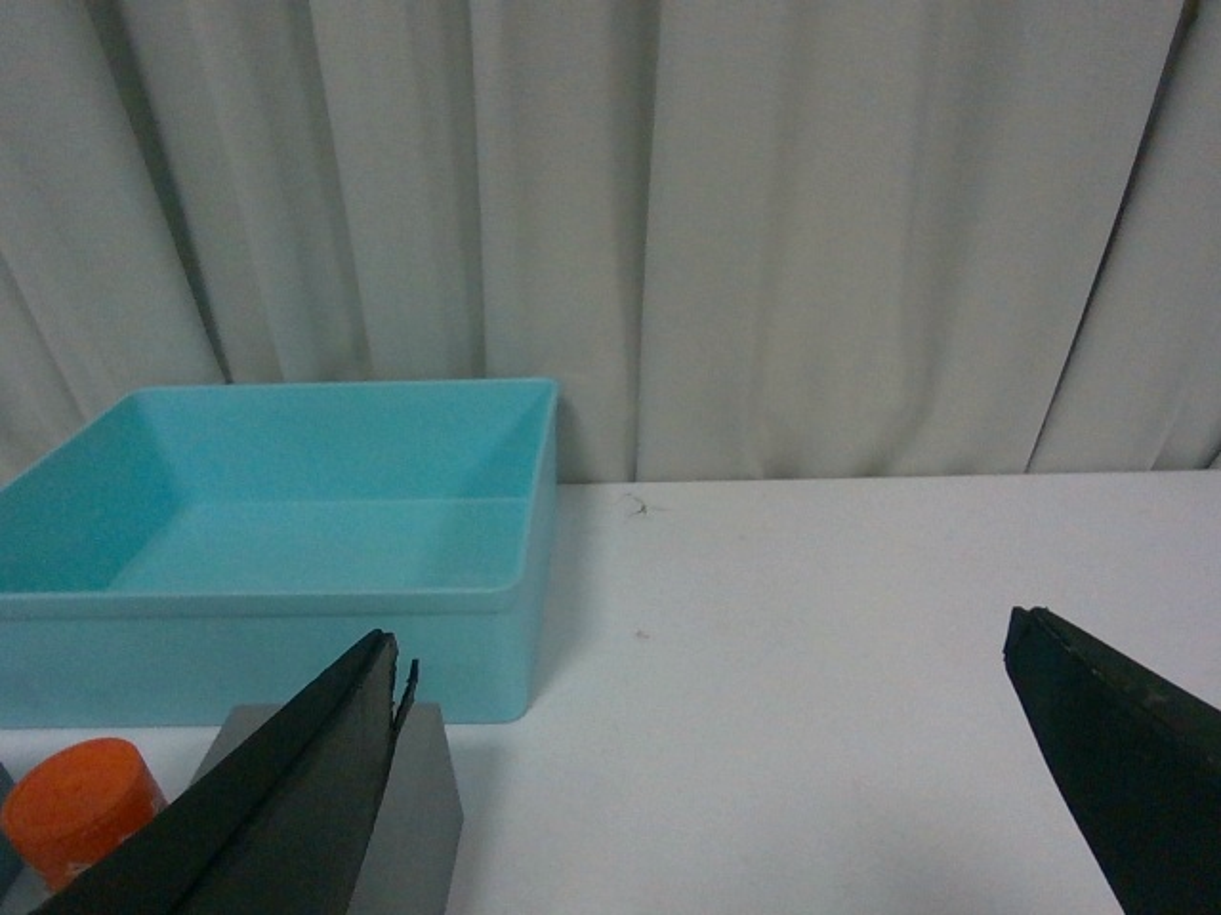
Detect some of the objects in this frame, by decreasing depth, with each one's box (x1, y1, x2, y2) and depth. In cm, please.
orange cylinder: [0, 738, 166, 892], 28.3 cm
gray box: [195, 703, 464, 915], 27.5 cm

